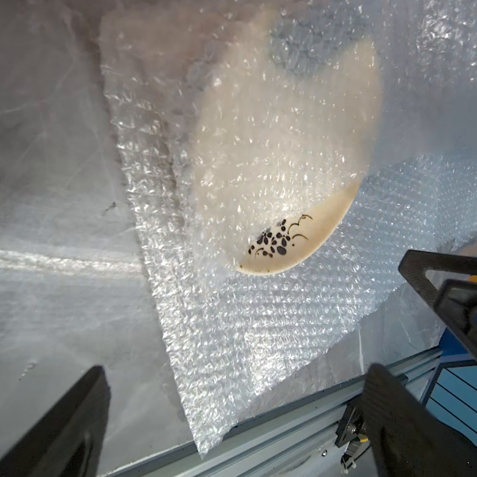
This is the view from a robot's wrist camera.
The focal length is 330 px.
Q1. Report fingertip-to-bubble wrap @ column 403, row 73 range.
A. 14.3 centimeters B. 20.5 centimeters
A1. B.

